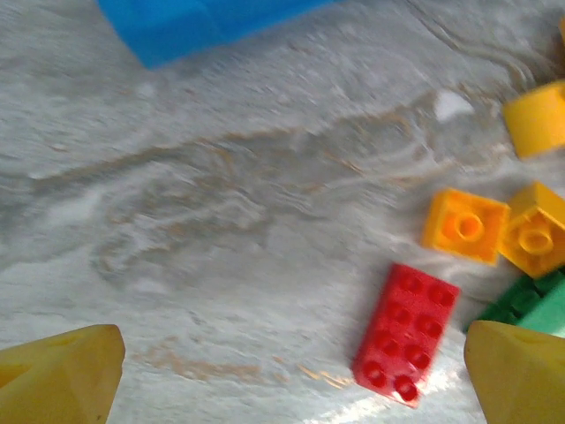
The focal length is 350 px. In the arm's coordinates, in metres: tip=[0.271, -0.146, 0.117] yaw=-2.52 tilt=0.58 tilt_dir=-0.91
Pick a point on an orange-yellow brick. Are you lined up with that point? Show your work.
Orange-yellow brick: at (465, 223)
Where the gripper would land: (297, 300)
Offset right in the image ≈ 0.087 m
Offset up in the image ≈ 0.040 m
Image right, in the arm's axes = (cos(yaw), sin(yaw)) = (cos(-2.52), sin(-2.52)) = (-0.813, -0.582)
Image up, in the arm's axes = (-sin(yaw), cos(yaw)) = (0.582, -0.813)
Move = offset right * image right + offset up * image up = 0.087 * (-0.813, -0.582) + 0.040 * (0.582, -0.813) = (-0.047, -0.083) m
Target = tip + move = (0.271, -0.146) + (-0.047, -0.083) = (0.224, -0.229) m
Distance to move = sqrt((-0.047)^2 + (-0.083)^2) = 0.095 m
Lined up (within 0.02 m)? 0.095 >= 0.02, so no
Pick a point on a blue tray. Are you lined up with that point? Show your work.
Blue tray: at (163, 31)
Where the gripper would land: (297, 300)
Offset right in the image ≈ -0.060 m
Offset up in the image ≈ 0.129 m
Image right, in the arm's axes = (cos(yaw), sin(yaw)) = (cos(-2.52), sin(-2.52)) = (-0.813, -0.582)
Image up, in the arm's axes = (-sin(yaw), cos(yaw)) = (0.582, -0.813)
Move = offset right * image right + offset up * image up = -0.060 * (-0.813, -0.582) + 0.129 * (0.582, -0.813) = (0.124, -0.070) m
Target = tip + move = (0.271, -0.146) + (0.124, -0.070) = (0.395, -0.216) m
Distance to move = sqrt(0.124^2 + (-0.070)^2) = 0.142 m
Lined up (within 0.02 m)? 0.142 >= 0.02, so no
